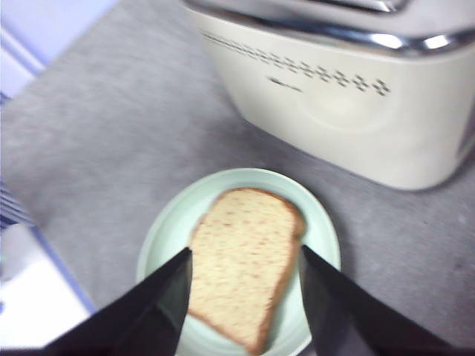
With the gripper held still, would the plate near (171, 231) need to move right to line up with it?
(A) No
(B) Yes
(B)
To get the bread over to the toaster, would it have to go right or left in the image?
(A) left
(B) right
(B)
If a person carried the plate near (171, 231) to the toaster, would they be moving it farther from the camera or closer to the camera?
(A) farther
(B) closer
(B)
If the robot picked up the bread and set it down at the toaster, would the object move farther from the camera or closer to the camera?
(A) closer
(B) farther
(A)
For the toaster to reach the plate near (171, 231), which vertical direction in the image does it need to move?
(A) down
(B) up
(A)
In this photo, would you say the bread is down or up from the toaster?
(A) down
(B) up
(A)
